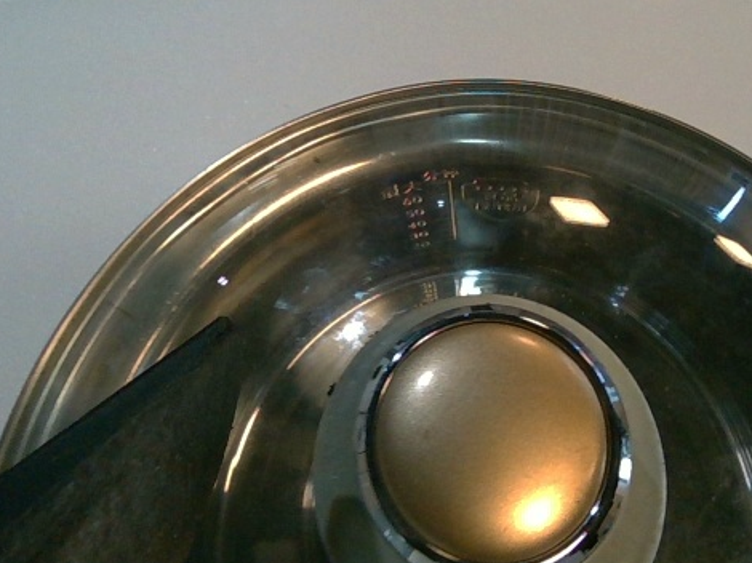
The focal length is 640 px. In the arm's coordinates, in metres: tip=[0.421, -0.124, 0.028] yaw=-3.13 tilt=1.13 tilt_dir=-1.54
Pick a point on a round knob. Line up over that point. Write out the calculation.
Round knob: pixel (488, 439)
Going straight down, the gripper lands at: (496, 371)
Error right in the image ≈ -0.002 m
Error up in the image ≈ -0.011 m
Image right, in the arm's axes = (cos(yaw), sin(yaw)) = (cos(-3.13), sin(-3.13)) = (-1.000, -0.012)
Image up, in the arm's axes = (-sin(yaw), cos(yaw)) = (0.012, -1.000)
Move = error right * image right + error up * image up = -0.002 * (-1.000, -0.012) + (-0.011) * (0.012, -1.000) = (0.002, 0.011) m
Goal = tip + move = (0.421, -0.124) + (0.002, 0.011) = (0.423, -0.113) m
Distance to move = sqrt(0.002^2 + 0.011^2) = 0.011 m
Lined up to begin with (within 0.02 m)? 0.011 < 0.02, so yes
